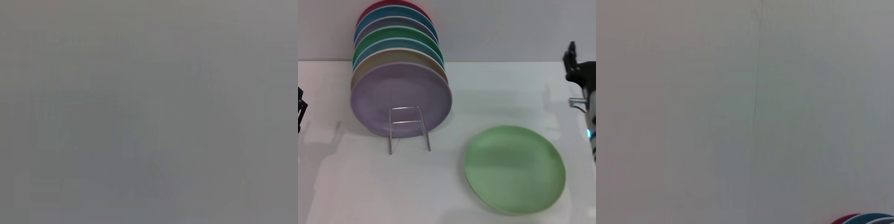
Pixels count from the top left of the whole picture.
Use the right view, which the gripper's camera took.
| the surface at <834, 191> to the surface at <640, 141> dist | 11.7 in. |
| the surface at <818, 103> to the surface at <754, 142> dist | 4.7 in. |
| the surface at <806, 81> to the surface at <754, 31> dist | 4.6 in. |
| camera-to-surface at <818, 103> distance | 17.7 in. |
| viewer distance to the surface at <834, 191> | 16.8 in. |
